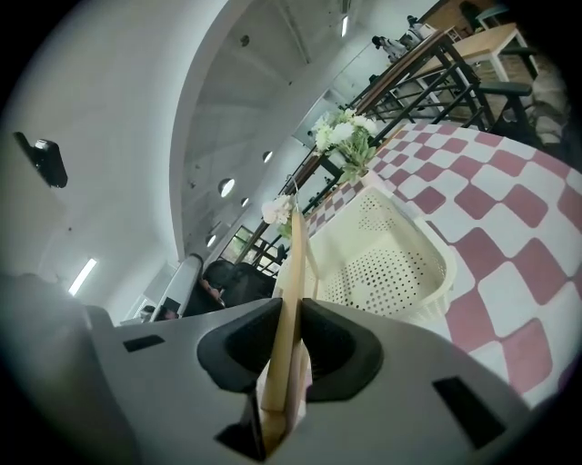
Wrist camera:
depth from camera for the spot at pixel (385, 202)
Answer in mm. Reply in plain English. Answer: 247 mm from the camera.
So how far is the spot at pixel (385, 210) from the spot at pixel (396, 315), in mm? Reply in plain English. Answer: Estimated: 222 mm.
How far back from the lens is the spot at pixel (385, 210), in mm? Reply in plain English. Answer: That's 279 mm.
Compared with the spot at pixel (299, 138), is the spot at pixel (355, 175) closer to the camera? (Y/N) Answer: Y
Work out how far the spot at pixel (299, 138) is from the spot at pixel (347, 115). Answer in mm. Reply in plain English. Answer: About 5492 mm, straight-line.
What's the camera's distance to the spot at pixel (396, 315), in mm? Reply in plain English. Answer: Depth: 189 mm.
